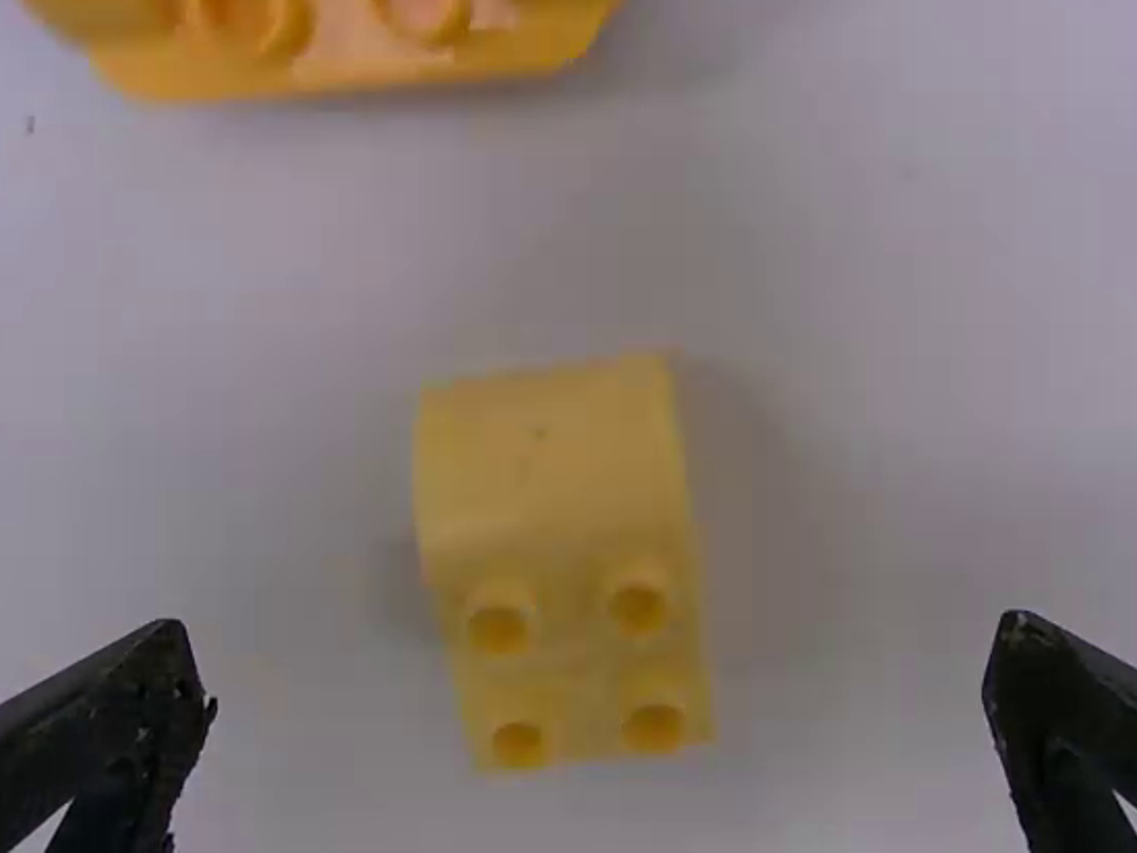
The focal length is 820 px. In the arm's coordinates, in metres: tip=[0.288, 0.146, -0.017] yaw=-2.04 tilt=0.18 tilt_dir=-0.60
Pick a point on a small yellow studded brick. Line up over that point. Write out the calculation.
Small yellow studded brick: pixel (562, 555)
Where the gripper would land: (594, 663)
Offset right in the picture ≈ -0.003 m
Offset up in the picture ≈ 0.015 m
Picture right, in the arm's axes = (cos(yaw), sin(yaw)) = (cos(-2.04), sin(-2.04)) = (-0.452, -0.892)
Picture up, in the arm's axes = (-sin(yaw), cos(yaw)) = (0.892, -0.452)
Move = offset right × picture right + offset up × picture up = -0.003 × (-0.452, -0.892) + 0.015 × (0.892, -0.452) = (0.015, -0.004) m
Target = tip + move = (0.288, 0.146) + (0.015, -0.004) = (0.303, 0.142) m
Length of the move = √(0.015² + (-0.004)²) = 0.016 m
Lined up already (within 0.02 m)? 0.016 < 0.02, so yes
